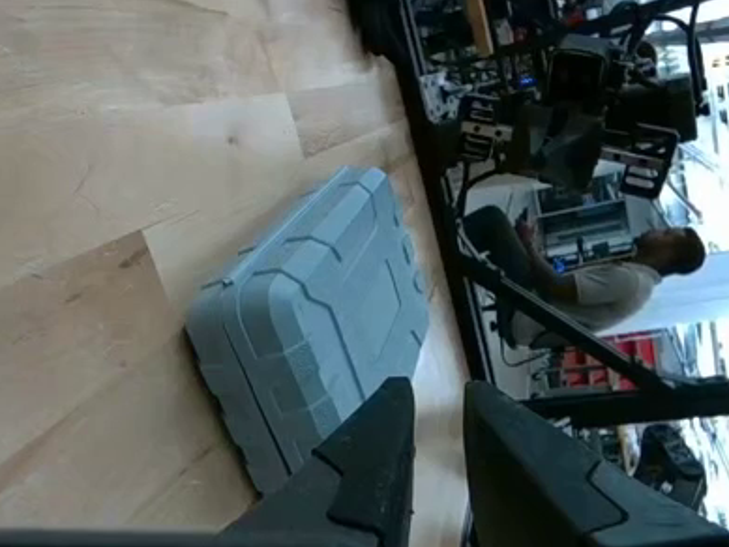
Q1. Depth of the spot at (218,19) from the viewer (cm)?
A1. Approximately 32.6 cm.

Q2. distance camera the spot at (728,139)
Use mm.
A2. Approximately 3719 mm.

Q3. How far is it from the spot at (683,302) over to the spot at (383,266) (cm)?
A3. Approximately 390.7 cm.

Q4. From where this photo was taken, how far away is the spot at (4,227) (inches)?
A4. Approximately 7.1 in.

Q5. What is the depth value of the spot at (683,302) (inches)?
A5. Approximately 146.1 in.

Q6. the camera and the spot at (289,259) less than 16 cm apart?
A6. Nope.

